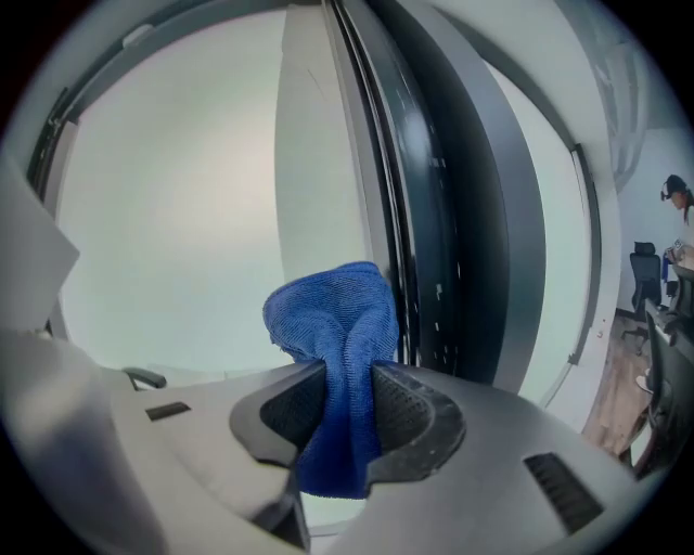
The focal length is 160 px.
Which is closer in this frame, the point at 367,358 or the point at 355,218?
the point at 367,358

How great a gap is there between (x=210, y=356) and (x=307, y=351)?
0.517 feet

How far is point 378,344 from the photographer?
0.328 ft

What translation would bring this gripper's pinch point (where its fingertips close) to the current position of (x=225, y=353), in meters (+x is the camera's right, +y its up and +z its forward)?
(-0.139, -0.038, 0.050)

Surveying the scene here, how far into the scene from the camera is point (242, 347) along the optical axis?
160mm

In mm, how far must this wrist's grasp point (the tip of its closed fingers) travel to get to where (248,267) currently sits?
122

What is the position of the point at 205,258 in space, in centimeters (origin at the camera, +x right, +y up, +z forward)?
(-15.3, 2.0, 14.3)

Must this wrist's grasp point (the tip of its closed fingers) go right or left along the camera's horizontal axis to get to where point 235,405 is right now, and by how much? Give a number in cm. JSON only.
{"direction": "left", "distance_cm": 3.3}

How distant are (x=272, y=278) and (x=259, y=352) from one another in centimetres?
8.9

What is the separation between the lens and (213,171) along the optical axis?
0.434 ft

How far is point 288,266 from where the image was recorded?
6.21 inches

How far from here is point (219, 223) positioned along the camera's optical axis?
14.2 centimetres

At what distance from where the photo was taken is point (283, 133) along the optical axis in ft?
0.458

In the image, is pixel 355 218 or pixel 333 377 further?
pixel 355 218

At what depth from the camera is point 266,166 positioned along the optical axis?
142mm

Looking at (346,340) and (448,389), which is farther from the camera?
(346,340)

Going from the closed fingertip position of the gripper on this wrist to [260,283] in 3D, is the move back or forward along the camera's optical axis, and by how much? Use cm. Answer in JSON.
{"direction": "forward", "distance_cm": 4.9}

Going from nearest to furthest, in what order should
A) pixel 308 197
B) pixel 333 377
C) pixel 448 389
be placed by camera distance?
pixel 448 389
pixel 333 377
pixel 308 197

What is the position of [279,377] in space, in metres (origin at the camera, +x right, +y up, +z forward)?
(-0.034, -0.049, 0.069)

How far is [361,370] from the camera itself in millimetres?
95

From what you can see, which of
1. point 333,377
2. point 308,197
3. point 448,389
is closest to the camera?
point 448,389

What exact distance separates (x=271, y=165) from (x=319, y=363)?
18.8cm

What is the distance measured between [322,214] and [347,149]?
3.15 inches

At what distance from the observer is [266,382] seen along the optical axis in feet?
0.207

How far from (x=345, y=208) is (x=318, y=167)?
53mm

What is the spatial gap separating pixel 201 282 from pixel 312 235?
136 mm

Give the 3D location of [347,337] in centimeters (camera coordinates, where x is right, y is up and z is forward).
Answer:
(0.0, -3.9, 10.1)
